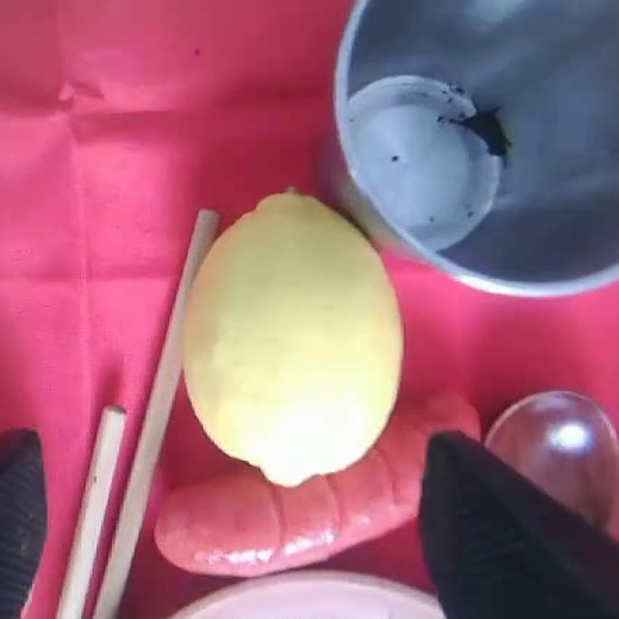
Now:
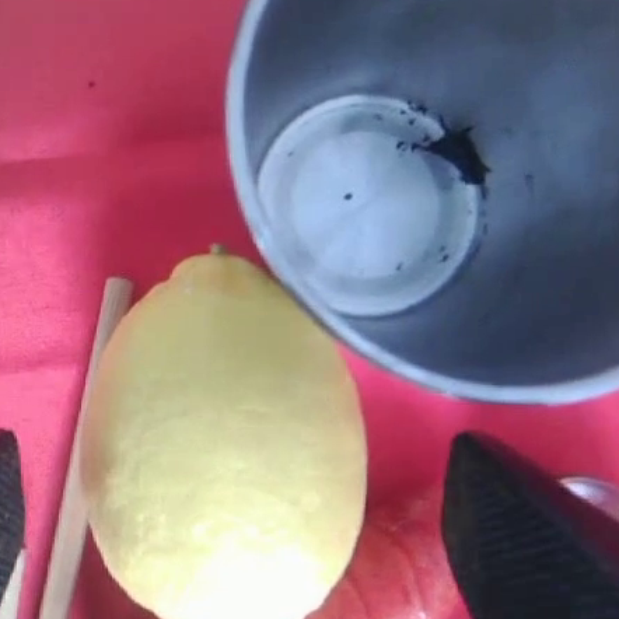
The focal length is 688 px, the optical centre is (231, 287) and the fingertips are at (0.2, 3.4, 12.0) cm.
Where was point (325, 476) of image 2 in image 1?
[371, 357]
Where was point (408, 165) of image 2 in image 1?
[445, 136]
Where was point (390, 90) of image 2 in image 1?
[435, 73]
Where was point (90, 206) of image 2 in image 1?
[191, 152]
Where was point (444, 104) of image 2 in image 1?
[479, 87]
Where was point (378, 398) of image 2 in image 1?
[413, 313]
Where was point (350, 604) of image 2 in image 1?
[379, 468]
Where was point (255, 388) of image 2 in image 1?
[324, 289]
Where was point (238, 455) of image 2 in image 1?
[310, 335]
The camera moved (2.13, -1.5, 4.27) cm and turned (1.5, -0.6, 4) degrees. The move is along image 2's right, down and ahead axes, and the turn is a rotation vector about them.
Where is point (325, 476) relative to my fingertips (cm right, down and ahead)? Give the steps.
Match in image 1: (371, 357)
Lens distortion: small
With the camera's turn undone = (371, 357) rotated by (-1.5, 0.6, -4) degrees = (384, 365)
Shift in y = 365 - 476 = -111 px
Pixels from centre = 365 - 287 = 78 px
Depth = (focal length × move down - pixels from centre × move ahead) / shift = (688 × (-1.5) - 78 × 4.27) / (-111) = (-1032 - 333.06) / (-111) = -1365.06 / (-111) = 12.3 cm
Right of the camera = (x - centre x) × depth / focal length = (325 - 231) × 12.3 / 688 = 1.7 cm
Down from the camera = (y - centre y) × depth / focal length = (476 - 287) × 12.3 / 688 = 3.4 cm
From the fingertips = (right, down, depth) - fingertips = (1.7, 3.4, 12.3) - (0.2, 3.4, 12.0) = (1.5, 0.0, 0.3) cm
Between the fingers? yes
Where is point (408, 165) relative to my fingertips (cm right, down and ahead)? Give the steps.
Match in image 1: (445, 136)
Lens distortion: small
With the camera's turn undone = (445, 136) rotated by (-1.5, 0.6, -4) degrees = (441, 140)
Shift in x = 441 - 408 = 33 px
Pixels from centre = 441 - 231 = 210 px
Depth = (focal length × move right - pixels from centre × move ahead) / shift = (688 × 2.13 - 210 × 4.27) / 33 = (1465.44 - 896.7) / 33 = 568.74 / 33 = 17.2 cm
Right of the camera = (x - centre x) × depth / focal length = (408 - 231) × 17.2 / 688 = 4.4 cm
Down from the camera = (y - centre y) × depth / focal length = (165 - 287) × 17.2 / 688 = -3.1 cm
From the fingertips = (right, down, depth) - fingertips = (4.4, -3.1, 17.2) - (0.2, 3.4, 12.0) = (4.2, -6.5, 5.2) cm
Between the fingers? no
